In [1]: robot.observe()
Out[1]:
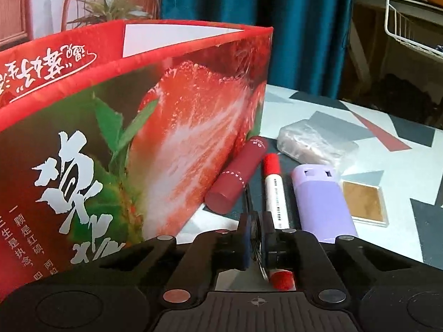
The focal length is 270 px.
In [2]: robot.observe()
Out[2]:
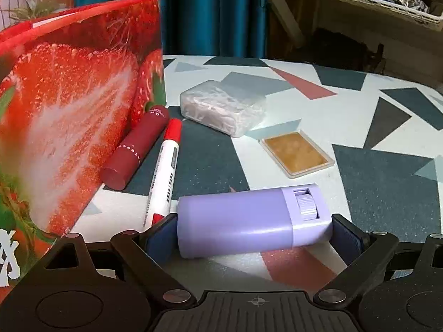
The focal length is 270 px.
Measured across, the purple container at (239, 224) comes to 1.3 in.
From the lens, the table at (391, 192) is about 8.0 in away.
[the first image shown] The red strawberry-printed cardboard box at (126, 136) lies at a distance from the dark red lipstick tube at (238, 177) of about 4.9 in.
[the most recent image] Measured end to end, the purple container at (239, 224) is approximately 3.0 in.
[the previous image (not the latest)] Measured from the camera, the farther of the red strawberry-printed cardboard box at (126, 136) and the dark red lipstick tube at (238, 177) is the dark red lipstick tube.
